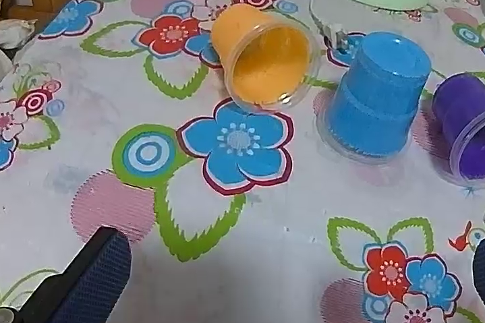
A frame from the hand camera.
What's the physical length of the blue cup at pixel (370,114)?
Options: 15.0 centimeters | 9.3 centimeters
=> 9.3 centimeters
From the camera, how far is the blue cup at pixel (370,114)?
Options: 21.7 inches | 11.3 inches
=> 11.3 inches
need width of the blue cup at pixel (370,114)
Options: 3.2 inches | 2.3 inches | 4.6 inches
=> 2.3 inches
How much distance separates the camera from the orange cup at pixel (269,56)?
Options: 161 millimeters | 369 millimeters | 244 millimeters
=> 369 millimeters
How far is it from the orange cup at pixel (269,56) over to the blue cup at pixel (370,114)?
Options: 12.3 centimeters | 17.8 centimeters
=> 12.3 centimeters
